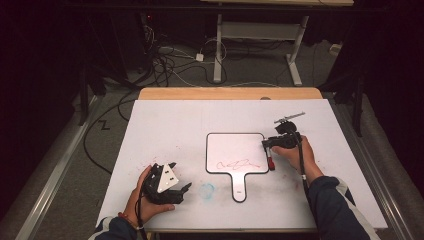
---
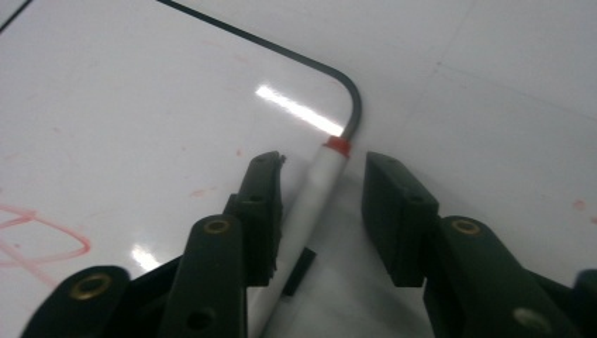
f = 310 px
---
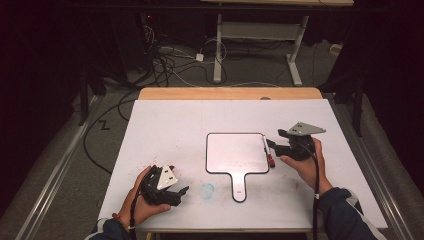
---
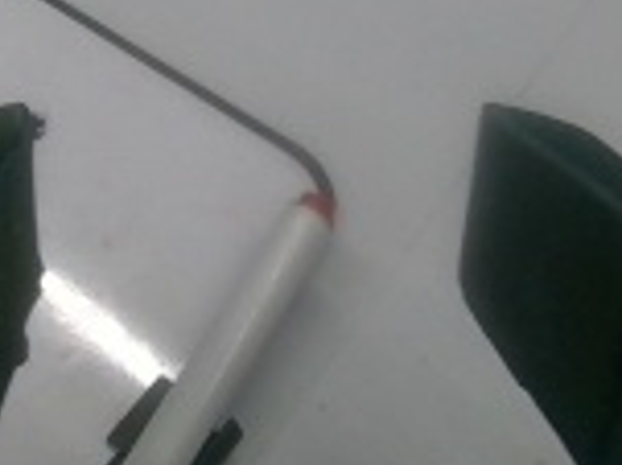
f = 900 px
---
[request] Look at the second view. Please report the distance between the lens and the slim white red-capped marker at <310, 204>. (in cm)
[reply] 10.1
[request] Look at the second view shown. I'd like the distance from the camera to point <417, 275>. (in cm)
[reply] 7.6
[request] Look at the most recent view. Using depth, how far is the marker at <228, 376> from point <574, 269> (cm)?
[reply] 9.5
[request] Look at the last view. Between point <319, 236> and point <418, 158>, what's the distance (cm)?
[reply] 3.9
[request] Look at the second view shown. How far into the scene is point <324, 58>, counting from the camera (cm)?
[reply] 13.3
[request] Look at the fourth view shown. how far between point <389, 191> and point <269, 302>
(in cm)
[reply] 4.5
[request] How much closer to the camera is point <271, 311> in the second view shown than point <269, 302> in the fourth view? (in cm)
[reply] 8.3
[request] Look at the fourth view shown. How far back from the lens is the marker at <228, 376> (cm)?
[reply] 17.2
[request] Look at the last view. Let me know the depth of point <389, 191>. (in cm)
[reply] 21.3
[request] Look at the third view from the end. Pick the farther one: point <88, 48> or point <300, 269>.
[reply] point <88, 48>
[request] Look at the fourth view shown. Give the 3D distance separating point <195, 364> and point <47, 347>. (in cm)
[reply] 2.9
